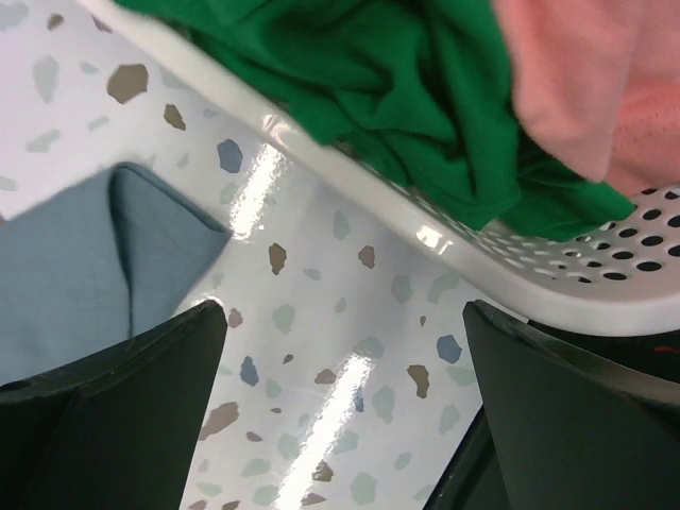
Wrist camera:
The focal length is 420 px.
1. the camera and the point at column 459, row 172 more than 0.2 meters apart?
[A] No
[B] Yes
[A] No
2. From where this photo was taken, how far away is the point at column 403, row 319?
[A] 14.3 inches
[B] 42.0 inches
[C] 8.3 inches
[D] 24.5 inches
[C] 8.3 inches
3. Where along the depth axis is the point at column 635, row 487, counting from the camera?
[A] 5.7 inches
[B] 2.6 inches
[B] 2.6 inches
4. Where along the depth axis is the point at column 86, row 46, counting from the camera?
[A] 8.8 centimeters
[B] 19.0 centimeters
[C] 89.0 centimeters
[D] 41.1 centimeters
[B] 19.0 centimeters
